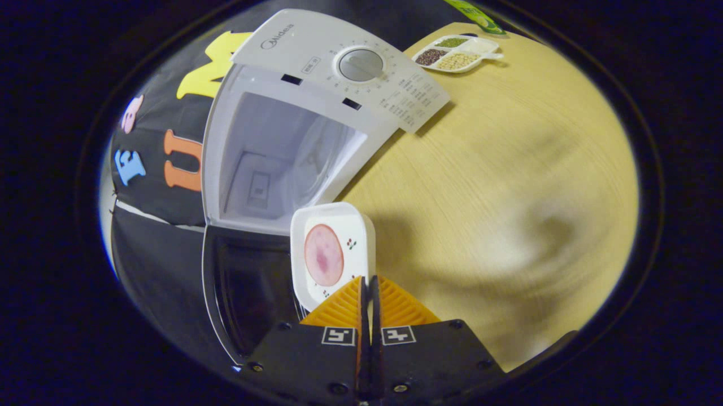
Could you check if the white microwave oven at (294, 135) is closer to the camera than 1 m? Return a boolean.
true
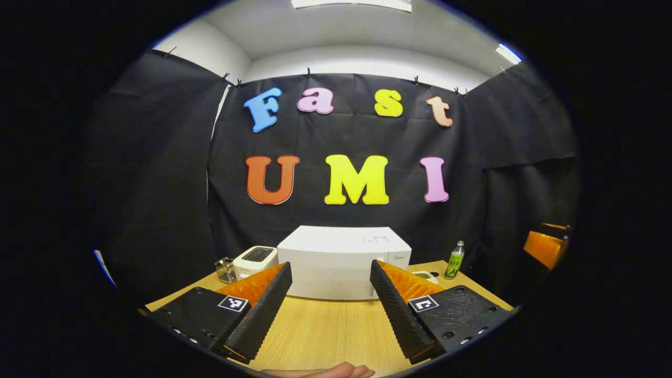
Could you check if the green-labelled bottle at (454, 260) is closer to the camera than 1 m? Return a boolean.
true
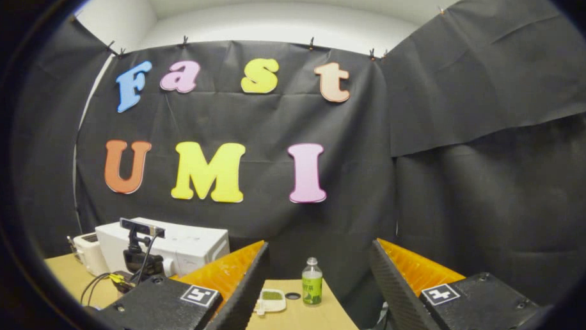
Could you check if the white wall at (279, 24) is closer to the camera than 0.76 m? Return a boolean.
false
